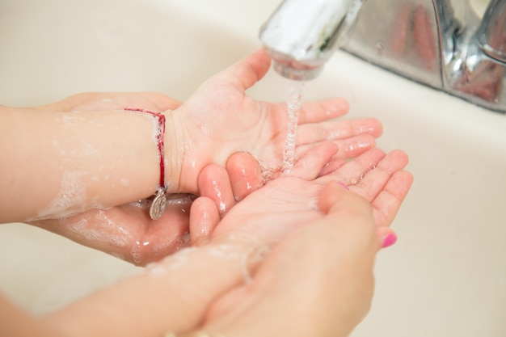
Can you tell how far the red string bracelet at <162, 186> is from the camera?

46.2 cm

